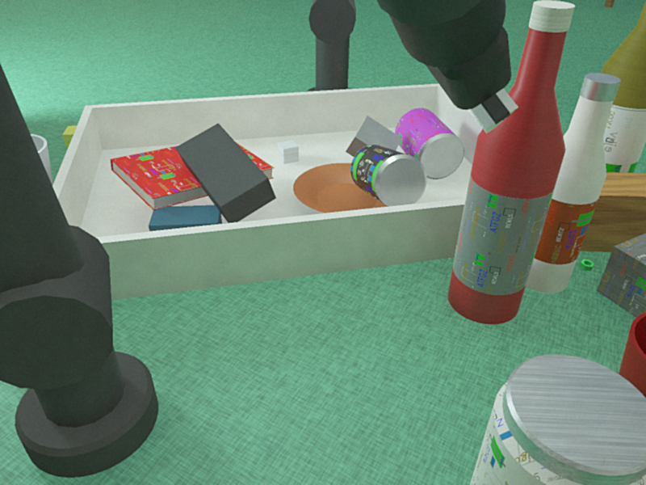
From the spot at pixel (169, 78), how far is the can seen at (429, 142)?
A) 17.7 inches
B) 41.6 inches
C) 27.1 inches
C)
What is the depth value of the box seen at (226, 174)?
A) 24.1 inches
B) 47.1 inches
A)
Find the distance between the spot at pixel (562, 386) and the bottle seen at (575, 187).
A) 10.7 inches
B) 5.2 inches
A)
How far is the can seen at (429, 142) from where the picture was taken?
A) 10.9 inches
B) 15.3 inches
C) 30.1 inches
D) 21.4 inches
C)
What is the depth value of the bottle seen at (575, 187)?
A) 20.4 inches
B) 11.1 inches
A)
